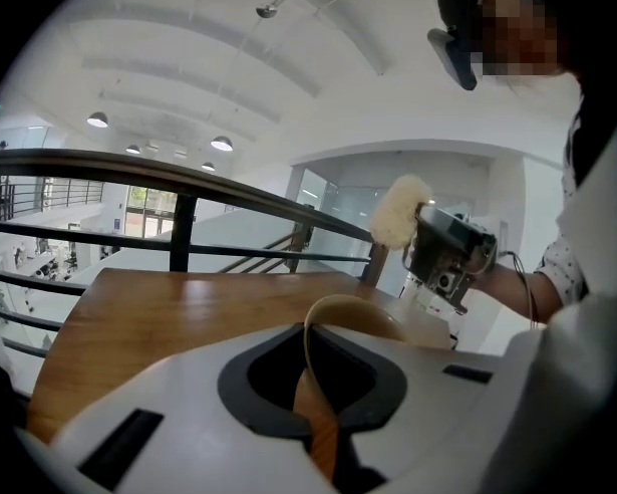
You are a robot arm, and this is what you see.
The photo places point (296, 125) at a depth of 9.8 feet.
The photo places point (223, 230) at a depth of 5.9 feet.
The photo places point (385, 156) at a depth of 10.4 feet.
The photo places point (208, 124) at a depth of 11.5 feet.
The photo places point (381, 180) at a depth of 11.2 feet.
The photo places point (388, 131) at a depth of 4.8 feet.
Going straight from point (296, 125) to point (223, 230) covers 9.9 feet.
